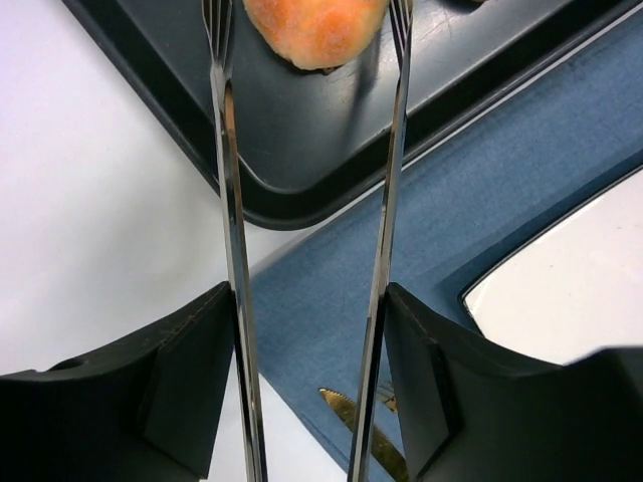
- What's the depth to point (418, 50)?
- 0.201 m
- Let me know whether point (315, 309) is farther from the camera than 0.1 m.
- yes
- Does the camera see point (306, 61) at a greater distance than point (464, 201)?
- no
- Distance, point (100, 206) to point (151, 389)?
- 0.181 m
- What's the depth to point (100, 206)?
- 0.217 m
